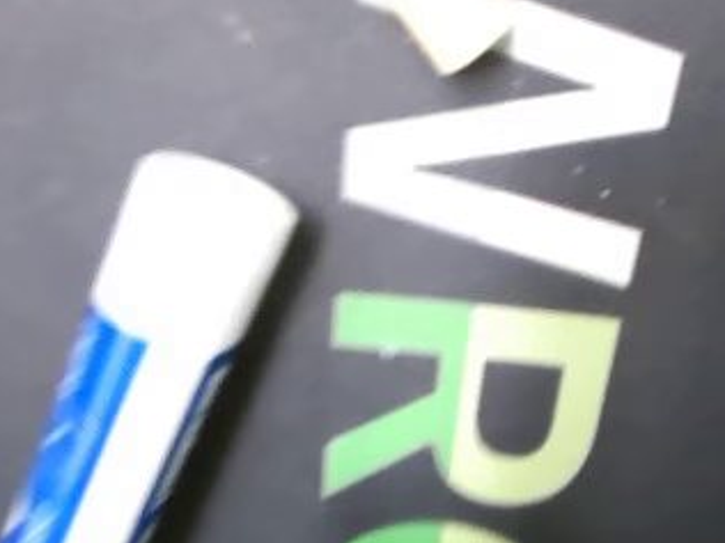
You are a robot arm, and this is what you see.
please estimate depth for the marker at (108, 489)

approx. 3.7 in

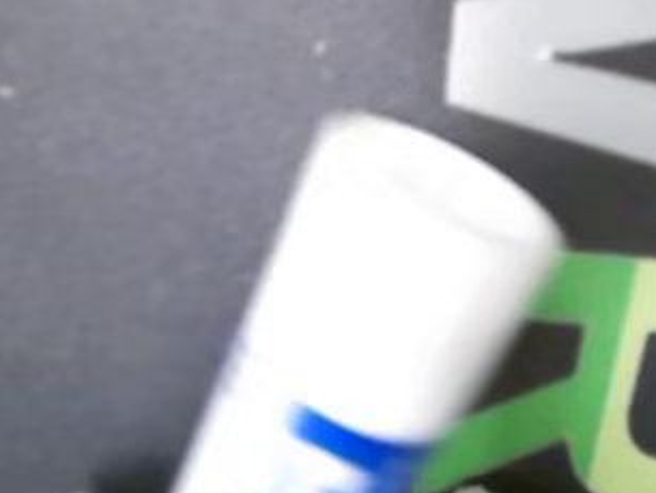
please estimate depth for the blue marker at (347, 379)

approx. 2.3 in

